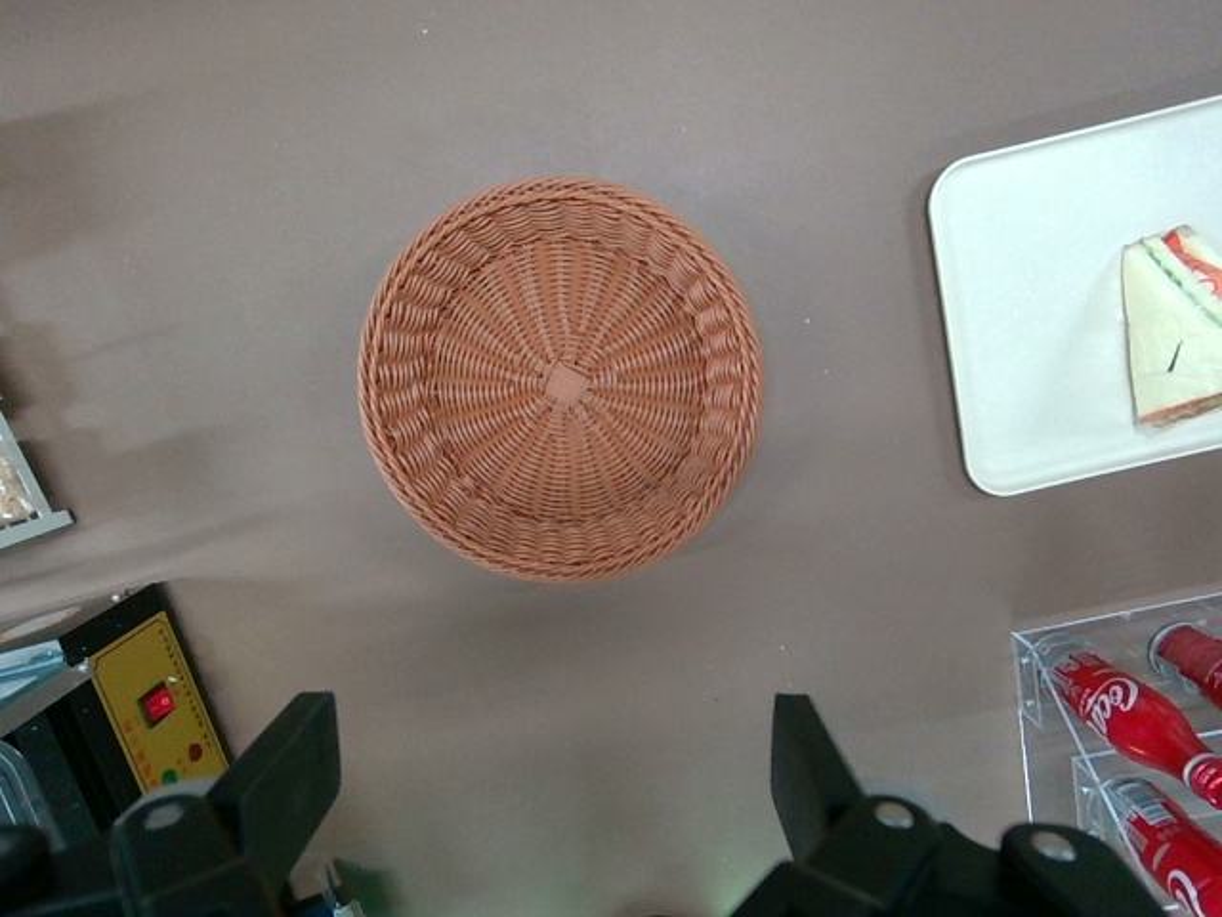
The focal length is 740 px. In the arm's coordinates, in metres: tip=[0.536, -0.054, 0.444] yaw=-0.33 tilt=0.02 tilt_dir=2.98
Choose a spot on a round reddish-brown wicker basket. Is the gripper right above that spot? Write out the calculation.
Round reddish-brown wicker basket: pixel (562, 348)
Spot straight below the gripper: (606, 444)
Offset right in the image: about -0.033 m
Offset up in the image: about 0.074 m
Image right, in the arm's axes = (cos(yaw), sin(yaw)) = (cos(-0.33), sin(-0.33)) = (0.946, -0.324)
Image up, in the arm's axes = (-sin(yaw), cos(yaw)) = (0.324, 0.946)
Move = offset right * image right + offset up * image up = -0.033 * (0.946, -0.324) + 0.074 * (0.324, 0.946) = (-0.007, 0.081) m
New position = tip + move = (0.536, -0.054) + (-0.007, 0.081) = (0.529, 0.027) m
Distance to move = sqrt((-0.007)^2 + 0.081^2) = 0.081 m
Lined up (within 0.02 m)? 0.081 >= 0.02, so no
